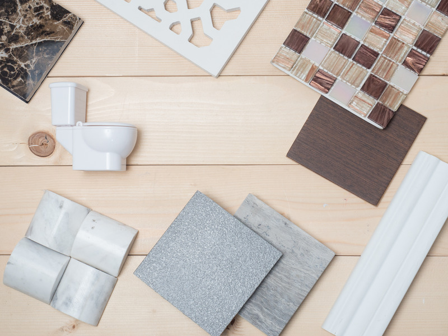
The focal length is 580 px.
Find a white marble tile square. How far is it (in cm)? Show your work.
Location: (83, 292)
Endpoints: (73, 317), (93, 267)
Apparent size = √((93 - 73)² + (317 - 267)²) = 54 px
True size ≈ 4.9 cm
Depth = focal length × true size / apparent size = 580 × 4.9 / 54 = 52.6 cm
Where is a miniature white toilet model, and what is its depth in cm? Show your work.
Location: (89, 134)
Endpoints: (50, 84), (125, 169)
Apparent size = √((125 - 50)² + (169 - 84)²) = 113 px
True size ≈ 10.4 cm
Depth = focal length × true size / apparent size = 580 × 10.4 / 113 = 53.4 cm
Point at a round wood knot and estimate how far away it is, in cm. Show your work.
Location: (41, 144)
Endpoints: (28, 139), (54, 148)
Apparent size = √((54 - 28)² + (148 - 139)²) = 28 px
True size ≈ 2.6 cm
Depth = focal length × true size / apparent size = 580 × 2.6 / 28 = 53.9 cm
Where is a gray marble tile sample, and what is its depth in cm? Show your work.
Location: (35, 270)
Endpoints: (8, 259), (60, 280)
Apparent size = √((60 - 8)² + (280 - 259)²) = 56 px
True size ≈ 5.1 cm
Depth = focal length × true size / apparent size = 580 × 5.1 / 56 = 52.8 cm
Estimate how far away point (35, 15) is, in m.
0.561
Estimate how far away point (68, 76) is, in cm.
56.3
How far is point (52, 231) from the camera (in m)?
0.539
